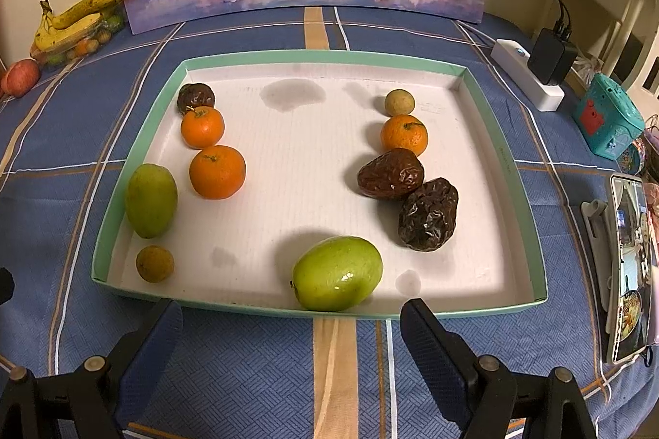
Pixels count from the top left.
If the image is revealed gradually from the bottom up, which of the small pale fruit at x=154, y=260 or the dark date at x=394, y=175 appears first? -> the small pale fruit
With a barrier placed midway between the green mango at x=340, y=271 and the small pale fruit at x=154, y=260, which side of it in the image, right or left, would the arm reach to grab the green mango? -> right
